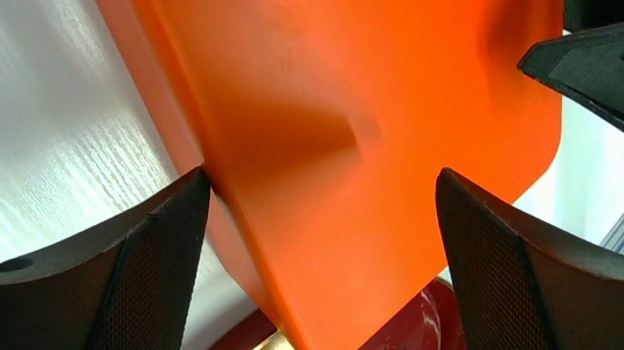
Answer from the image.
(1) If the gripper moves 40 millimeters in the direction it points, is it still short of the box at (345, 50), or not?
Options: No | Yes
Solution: No
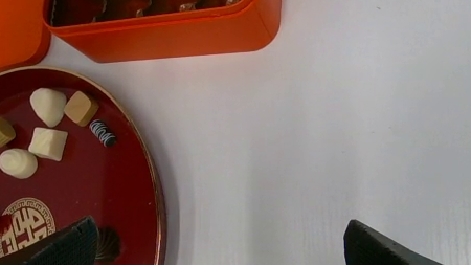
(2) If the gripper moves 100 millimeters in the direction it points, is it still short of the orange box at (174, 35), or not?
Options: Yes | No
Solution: Yes
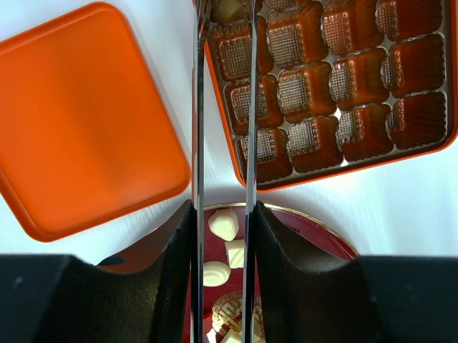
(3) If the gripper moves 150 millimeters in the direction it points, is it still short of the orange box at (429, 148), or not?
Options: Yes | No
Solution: No
